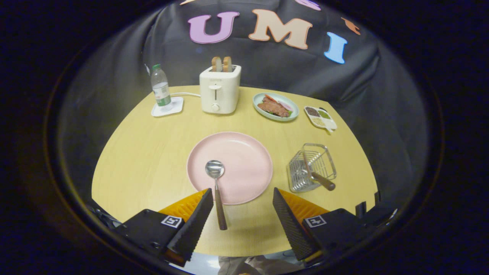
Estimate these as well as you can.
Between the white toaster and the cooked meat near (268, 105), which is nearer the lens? That would be the white toaster.
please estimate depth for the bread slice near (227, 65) The camera is 13.4 in from the bread slice near (227, 65).
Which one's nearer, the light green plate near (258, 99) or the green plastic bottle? The green plastic bottle is closer to the camera.
